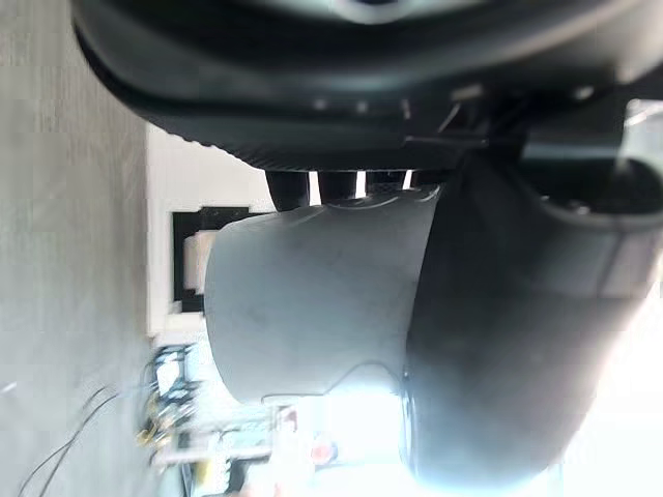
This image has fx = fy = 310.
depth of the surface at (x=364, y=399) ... 8 cm
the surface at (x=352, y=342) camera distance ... 7 cm
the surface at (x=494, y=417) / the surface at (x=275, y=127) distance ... 7 cm
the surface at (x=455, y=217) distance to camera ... 6 cm
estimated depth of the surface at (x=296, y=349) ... 8 cm
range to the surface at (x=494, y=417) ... 6 cm
